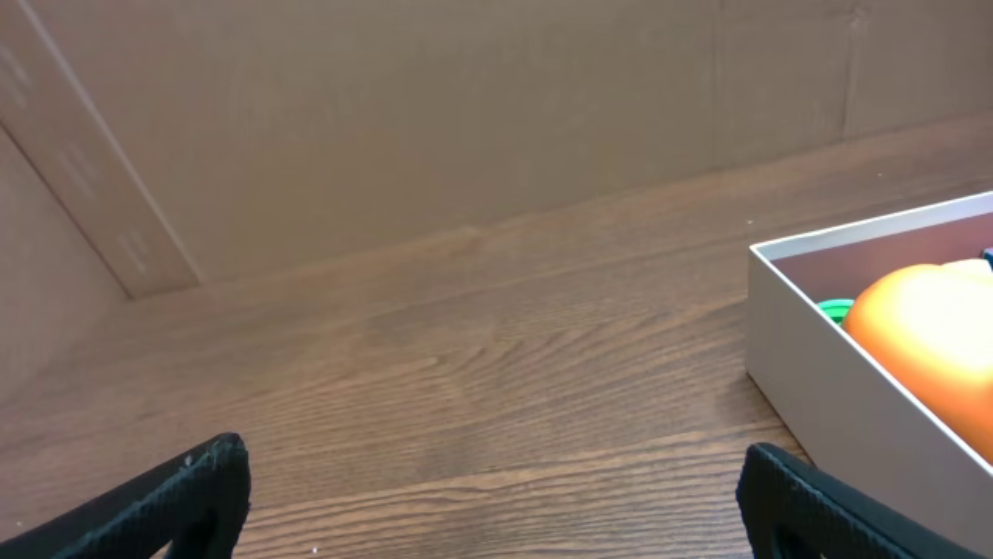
<question>How far forward until the jaws are level with the orange toy at column 931, row 319 in cm? Number only.</question>
<answer>11.0</answer>
<question>To center the gripper on the orange toy at column 931, row 319, go left or right?</question>
<answer>right</answer>
